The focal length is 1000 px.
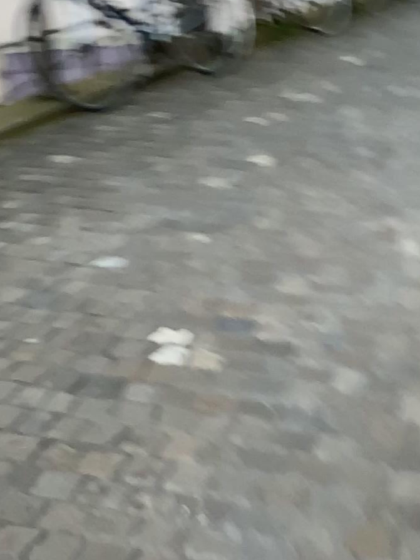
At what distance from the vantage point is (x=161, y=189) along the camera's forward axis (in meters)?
4.02

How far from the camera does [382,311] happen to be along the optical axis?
2812mm

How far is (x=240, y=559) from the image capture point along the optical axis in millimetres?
1859

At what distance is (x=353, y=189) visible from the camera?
383 centimetres

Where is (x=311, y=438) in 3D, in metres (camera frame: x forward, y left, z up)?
(2.24, -0.23, -0.36)

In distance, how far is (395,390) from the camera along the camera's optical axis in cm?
241

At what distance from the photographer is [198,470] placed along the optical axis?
214 cm

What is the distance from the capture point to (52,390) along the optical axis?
8.18 feet

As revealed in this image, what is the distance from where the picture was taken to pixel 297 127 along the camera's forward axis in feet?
15.5

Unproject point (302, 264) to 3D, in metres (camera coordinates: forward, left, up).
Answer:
(3.17, -0.29, 0.05)

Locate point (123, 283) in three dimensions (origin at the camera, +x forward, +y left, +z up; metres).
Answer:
(3.12, 0.27, -0.01)

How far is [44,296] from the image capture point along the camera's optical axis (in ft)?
10.0
